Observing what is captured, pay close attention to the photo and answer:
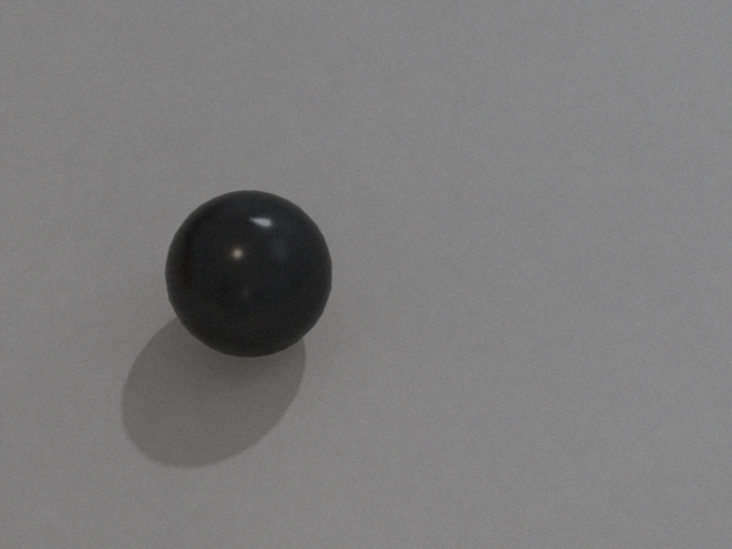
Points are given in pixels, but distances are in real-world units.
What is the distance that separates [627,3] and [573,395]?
0.469 feet

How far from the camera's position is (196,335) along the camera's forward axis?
411 mm

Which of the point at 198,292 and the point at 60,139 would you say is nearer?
the point at 198,292

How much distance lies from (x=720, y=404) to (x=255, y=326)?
11.3cm

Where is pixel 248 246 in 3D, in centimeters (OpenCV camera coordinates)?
(-2.7, -0.6, 39.8)

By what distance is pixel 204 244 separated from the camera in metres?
0.401

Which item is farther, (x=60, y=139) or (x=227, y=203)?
(x=60, y=139)

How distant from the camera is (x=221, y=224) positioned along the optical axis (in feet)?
1.317

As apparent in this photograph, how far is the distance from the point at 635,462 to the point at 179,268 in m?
0.115

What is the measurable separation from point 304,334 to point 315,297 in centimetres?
1.1

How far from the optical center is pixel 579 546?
15.47 inches

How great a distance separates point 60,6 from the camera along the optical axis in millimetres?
507

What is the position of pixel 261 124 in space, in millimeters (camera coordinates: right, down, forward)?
(-28, -41, 477)

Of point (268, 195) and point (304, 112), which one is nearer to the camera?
point (268, 195)

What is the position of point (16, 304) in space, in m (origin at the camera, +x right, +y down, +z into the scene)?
(-0.087, 0.008, 0.436)

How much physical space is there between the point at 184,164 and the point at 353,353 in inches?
3.05

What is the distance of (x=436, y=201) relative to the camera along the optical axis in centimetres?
45.9

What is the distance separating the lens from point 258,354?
1.354ft

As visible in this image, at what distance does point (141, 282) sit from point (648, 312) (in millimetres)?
127

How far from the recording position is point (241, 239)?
1.308 feet

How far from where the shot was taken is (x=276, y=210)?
0.406 meters
